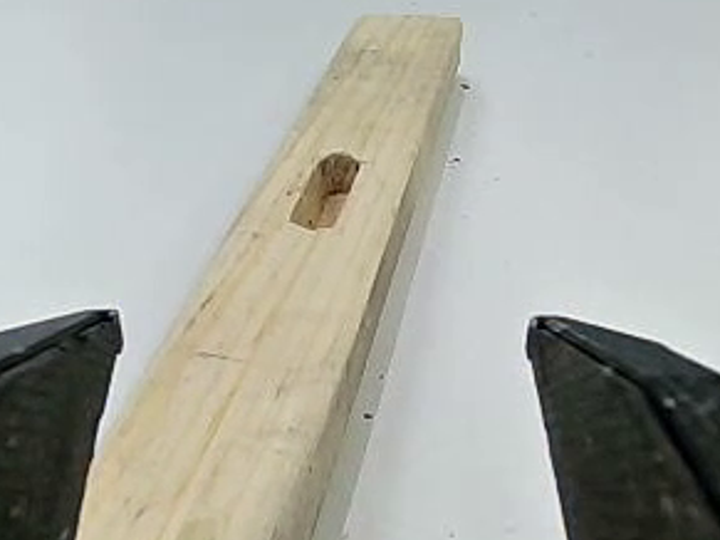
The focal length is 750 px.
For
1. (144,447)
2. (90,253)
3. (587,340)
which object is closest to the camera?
(587,340)

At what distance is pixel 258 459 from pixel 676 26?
284 millimetres

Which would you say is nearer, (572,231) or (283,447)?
(283,447)

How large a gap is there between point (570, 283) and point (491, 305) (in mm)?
24

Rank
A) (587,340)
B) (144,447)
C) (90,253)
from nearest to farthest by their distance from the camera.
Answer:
1. (587,340)
2. (144,447)
3. (90,253)

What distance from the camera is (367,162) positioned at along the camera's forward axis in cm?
18.8

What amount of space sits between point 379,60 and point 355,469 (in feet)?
0.437

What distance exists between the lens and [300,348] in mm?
139

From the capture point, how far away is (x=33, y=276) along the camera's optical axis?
0.178 meters

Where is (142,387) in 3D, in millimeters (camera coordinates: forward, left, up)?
(127, 37, -20)

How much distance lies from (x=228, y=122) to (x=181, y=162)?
0.082ft

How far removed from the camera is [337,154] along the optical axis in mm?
191

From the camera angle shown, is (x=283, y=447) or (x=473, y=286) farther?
(x=473, y=286)

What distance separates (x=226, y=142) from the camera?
0.748ft

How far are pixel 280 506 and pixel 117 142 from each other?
0.474ft

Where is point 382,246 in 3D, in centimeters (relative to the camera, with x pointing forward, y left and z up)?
(16.4, -0.5, 0.5)

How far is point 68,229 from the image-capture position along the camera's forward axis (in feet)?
0.629

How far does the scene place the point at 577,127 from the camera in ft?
0.829

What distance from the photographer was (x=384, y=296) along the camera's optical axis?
17.3cm

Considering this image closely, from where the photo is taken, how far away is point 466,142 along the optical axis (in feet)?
0.787

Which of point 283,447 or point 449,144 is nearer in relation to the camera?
point 283,447

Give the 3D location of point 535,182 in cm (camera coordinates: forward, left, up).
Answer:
(22.7, -5.3, 2.6)

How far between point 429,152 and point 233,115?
6.6 cm
